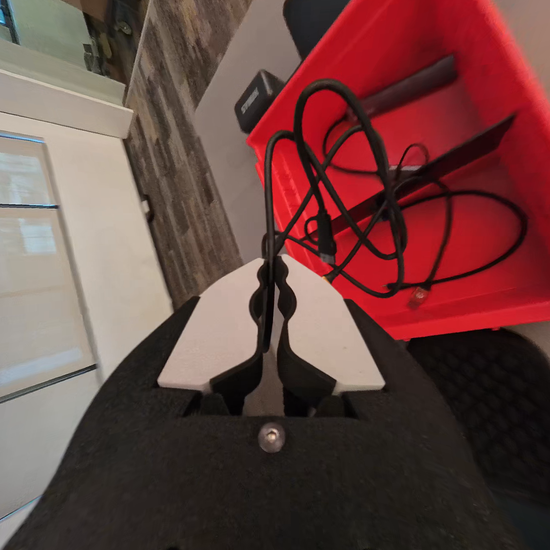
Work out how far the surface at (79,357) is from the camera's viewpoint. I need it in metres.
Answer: 1.97 metres.
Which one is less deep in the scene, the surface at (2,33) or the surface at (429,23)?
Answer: The surface at (429,23).
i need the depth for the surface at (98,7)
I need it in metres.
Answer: 2.03 metres.
